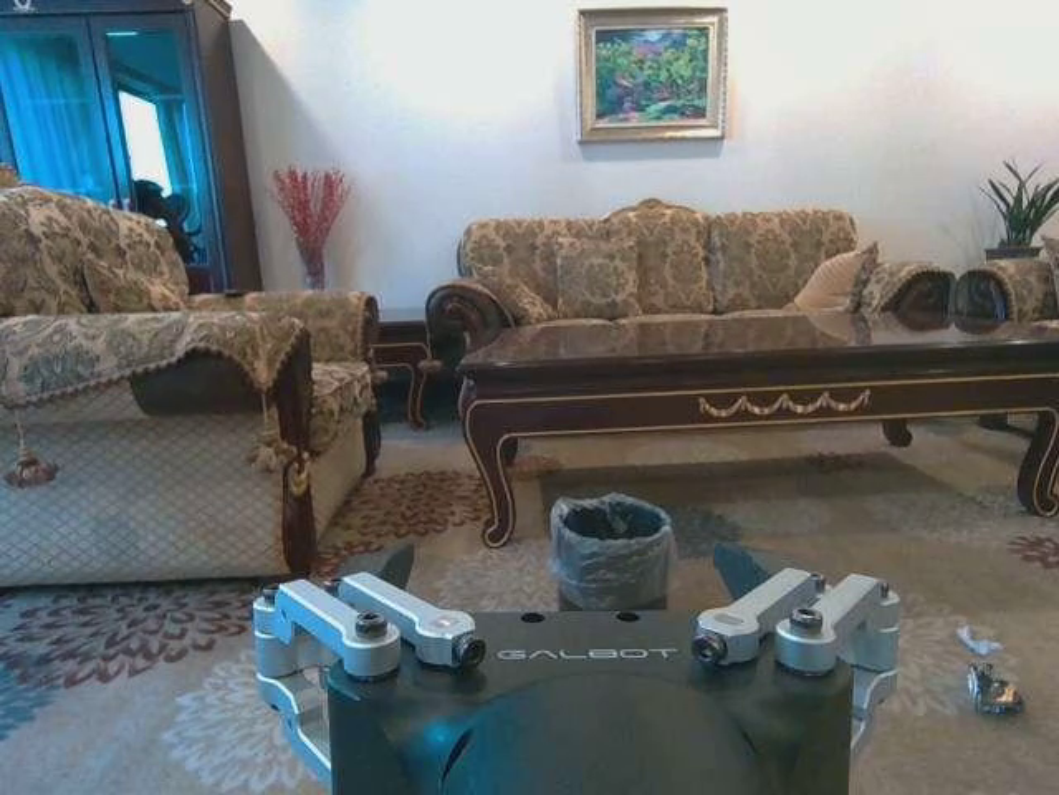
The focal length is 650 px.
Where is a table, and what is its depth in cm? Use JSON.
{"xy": [745, 356], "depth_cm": 165.4}
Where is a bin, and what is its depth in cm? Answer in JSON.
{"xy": [609, 552], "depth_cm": 116.5}
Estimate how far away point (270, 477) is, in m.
1.51
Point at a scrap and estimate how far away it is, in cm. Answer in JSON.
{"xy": [993, 686], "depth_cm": 107.5}
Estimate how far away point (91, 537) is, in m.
1.51
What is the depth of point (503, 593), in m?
1.53
